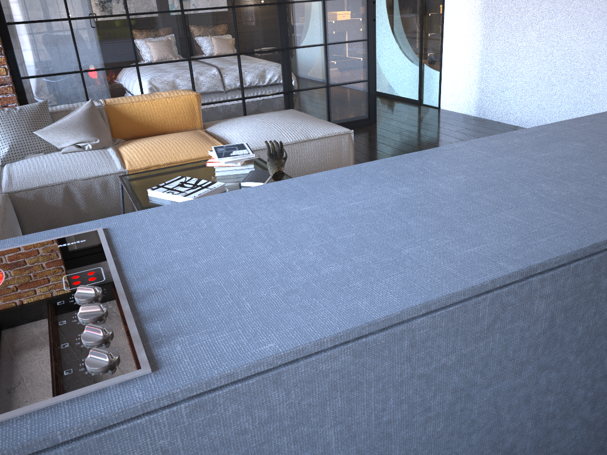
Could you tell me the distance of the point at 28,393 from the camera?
60 centimetres

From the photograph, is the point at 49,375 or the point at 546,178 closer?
the point at 49,375

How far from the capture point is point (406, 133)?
16.2ft

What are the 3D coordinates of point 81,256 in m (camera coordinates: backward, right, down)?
(-0.92, -0.39, 0.04)

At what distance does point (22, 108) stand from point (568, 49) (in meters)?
4.10

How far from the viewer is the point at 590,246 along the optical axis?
84 centimetres

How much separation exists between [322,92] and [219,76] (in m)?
1.02

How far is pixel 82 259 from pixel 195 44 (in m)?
3.80

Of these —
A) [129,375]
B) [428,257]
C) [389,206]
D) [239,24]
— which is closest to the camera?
[129,375]

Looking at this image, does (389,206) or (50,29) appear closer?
(389,206)

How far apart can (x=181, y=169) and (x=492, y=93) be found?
3.47 meters

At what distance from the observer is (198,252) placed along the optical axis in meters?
0.91

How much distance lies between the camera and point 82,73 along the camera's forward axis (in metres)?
4.02

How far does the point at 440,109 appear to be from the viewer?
5.79 m

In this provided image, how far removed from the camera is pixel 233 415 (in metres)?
0.64

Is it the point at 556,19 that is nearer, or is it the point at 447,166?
the point at 447,166

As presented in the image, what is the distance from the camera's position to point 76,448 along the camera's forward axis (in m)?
0.56

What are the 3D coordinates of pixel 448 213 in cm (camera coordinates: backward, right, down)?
(-100, 27, -3)

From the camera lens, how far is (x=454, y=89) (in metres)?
5.55

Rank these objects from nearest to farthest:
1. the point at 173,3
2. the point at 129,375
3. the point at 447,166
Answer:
the point at 129,375, the point at 447,166, the point at 173,3

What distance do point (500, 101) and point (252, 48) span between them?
7.87 ft

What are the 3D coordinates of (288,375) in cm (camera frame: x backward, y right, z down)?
(-66, -2, 18)

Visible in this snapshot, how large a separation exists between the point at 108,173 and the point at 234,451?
2713 mm
